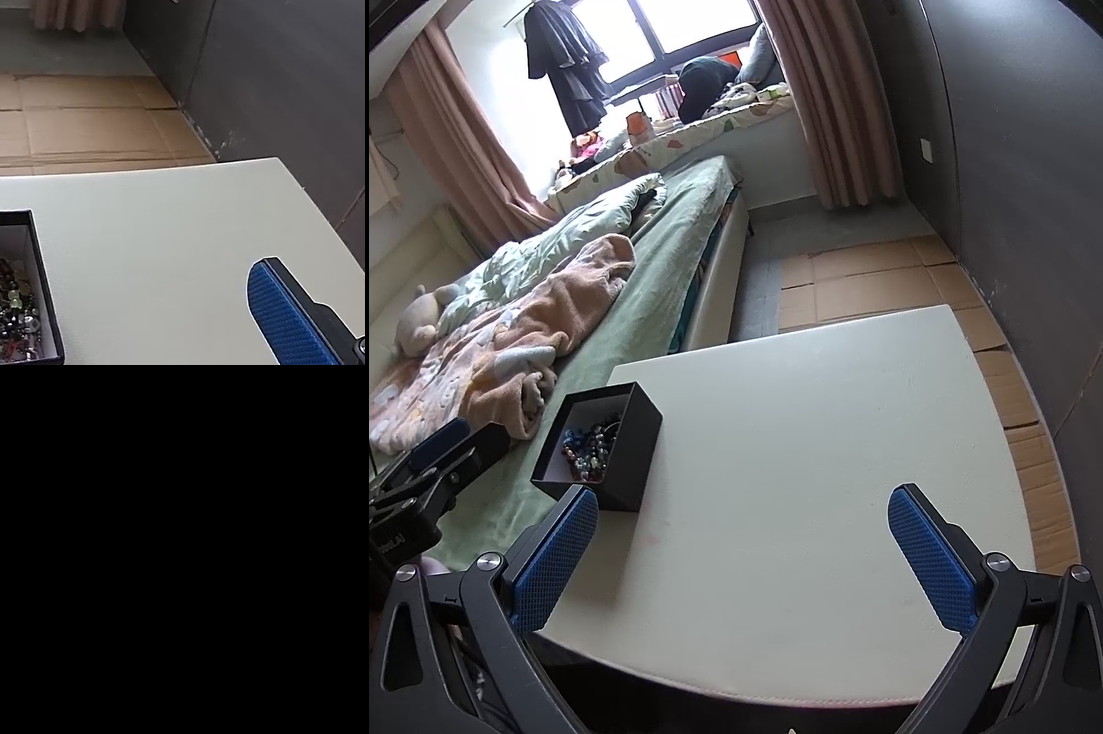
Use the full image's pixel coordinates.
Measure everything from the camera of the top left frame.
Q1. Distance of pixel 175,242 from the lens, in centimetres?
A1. 36.5 centimetres

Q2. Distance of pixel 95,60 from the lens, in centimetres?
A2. 155.1 centimetres

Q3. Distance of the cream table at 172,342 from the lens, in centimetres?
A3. 28.9 centimetres

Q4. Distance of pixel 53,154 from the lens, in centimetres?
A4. 107.0 centimetres

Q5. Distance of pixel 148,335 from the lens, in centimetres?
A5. 28.8 centimetres

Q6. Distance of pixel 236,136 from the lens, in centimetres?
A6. 115.9 centimetres

